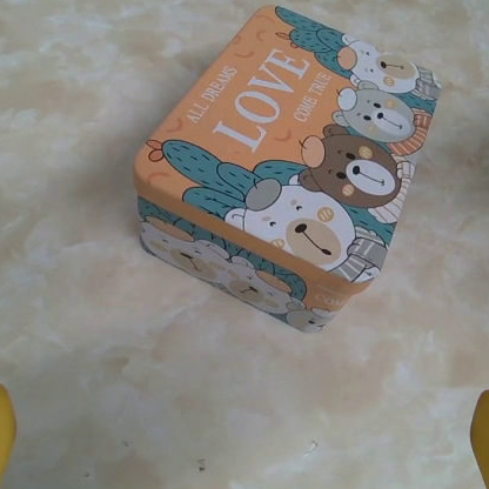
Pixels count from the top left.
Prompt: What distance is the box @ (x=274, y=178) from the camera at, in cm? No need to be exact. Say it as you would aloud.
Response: twenty-three centimetres

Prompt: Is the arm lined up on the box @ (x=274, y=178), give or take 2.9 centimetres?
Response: yes

